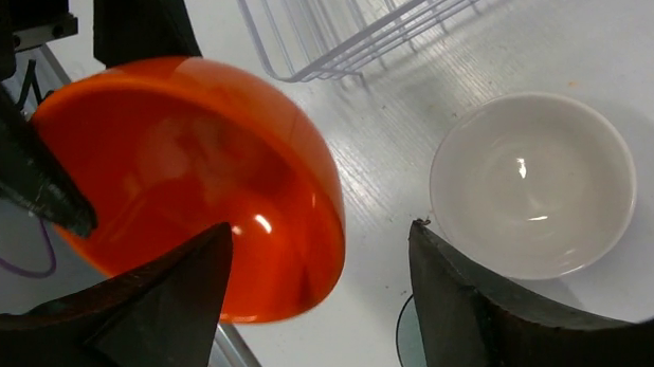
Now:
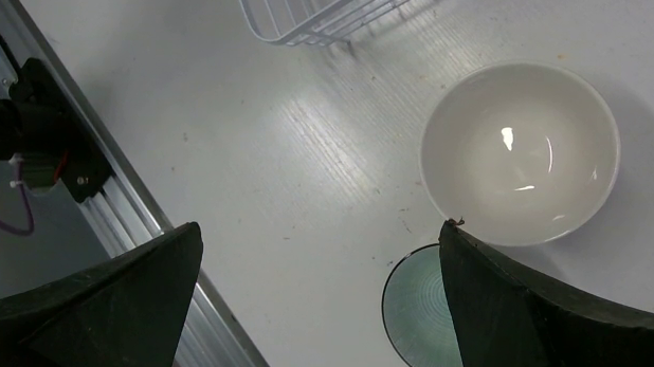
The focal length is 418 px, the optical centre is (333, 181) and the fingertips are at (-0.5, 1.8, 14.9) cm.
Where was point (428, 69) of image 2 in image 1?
[438, 98]
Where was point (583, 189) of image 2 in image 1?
[599, 220]
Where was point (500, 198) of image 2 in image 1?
[514, 228]
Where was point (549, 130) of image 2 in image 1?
[562, 160]
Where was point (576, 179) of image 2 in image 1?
[591, 209]
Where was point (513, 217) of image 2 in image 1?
[528, 248]
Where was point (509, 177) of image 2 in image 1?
[523, 207]
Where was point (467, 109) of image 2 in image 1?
[478, 140]
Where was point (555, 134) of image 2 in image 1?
[567, 165]
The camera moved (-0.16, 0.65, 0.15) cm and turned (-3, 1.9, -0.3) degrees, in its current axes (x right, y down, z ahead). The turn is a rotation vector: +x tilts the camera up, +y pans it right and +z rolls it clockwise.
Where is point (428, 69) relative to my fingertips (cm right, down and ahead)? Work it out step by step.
Same point in image 1: (438, 98)
Lens distortion: small
Corrected for the turn = (438, 98) rotated by (3, -1.9, 0.3) degrees = (425, 76)
Parallax in y = 76 - 69 = 7 px, too small to triangulate
Estimated depth ~ 36.3 cm
Right of the camera = (x - centre x) * depth / focal length = (428 - 333) * 36.3 / 418 = 8.2 cm
Down from the camera = (y - centre y) * depth / focal length = (69 - 181) * 36.3 / 418 = -9.7 cm
Offset = (right, down, depth) - fingertips = (8.2, -9.7, 36.3) - (-0.5, 1.8, 14.9) = (8.7, -11.5, 21.4) cm
Between the fingers? no
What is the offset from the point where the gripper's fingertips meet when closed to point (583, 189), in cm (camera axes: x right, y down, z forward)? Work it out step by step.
Same point in image 1: (599, 220)
Lens distortion: small
Corrected for the turn = (599, 220) rotated by (3, -1.9, 0.3) degrees = (579, 199)
Parallax in y = 199 - 189 = 10 px
Pixels from centre = 199 - 181 = 18 px
Depth = (focal length * move down - pixels from centre * move ahead) / parallax = (418 * 0.65 - 18 * 0.15) / 10 = (271.7 - 2.7) / 10 = 269 / 10 = 26.9 cm
Right of the camera = (x - centre x) * depth / focal length = (583 - 333) * 26.9 / 418 = 16.1 cm
Down from the camera = (y - centre y) * depth / focal length = (189 - 181) * 26.9 / 418 = 0.5 cm
Offset = (right, down, depth) - fingertips = (16.1, 0.5, 26.9) - (-0.5, 1.8, 14.9) = (16.6, -1.3, 12.0) cm
Between the fingers? no
